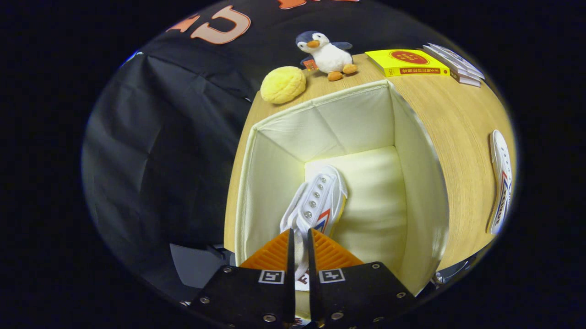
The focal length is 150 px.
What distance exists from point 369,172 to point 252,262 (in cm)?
24.1

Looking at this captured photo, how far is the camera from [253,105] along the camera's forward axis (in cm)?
62.2

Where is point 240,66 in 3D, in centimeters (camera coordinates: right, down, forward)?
(-32.9, -68.1, 60.5)

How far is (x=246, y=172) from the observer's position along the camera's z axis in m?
0.185

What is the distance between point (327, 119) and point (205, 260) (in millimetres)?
1024

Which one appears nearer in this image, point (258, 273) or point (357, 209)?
point (258, 273)

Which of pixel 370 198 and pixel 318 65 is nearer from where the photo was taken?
pixel 370 198

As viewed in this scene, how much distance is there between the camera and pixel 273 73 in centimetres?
38.0

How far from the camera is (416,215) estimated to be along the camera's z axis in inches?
5.26

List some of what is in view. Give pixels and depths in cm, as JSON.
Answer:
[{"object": "open storage box", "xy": [414, 183], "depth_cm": 14.4}]

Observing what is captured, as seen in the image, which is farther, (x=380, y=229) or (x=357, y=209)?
(x=357, y=209)

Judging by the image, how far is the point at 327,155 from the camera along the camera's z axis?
282mm

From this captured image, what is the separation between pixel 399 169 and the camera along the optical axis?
0.217 metres

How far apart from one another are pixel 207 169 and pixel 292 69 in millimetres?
757

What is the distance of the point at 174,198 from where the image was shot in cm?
59.8

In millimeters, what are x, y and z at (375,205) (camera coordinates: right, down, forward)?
(132, 68, 227)

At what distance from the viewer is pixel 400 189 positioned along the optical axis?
0.208 m

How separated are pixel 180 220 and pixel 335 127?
2.985 ft
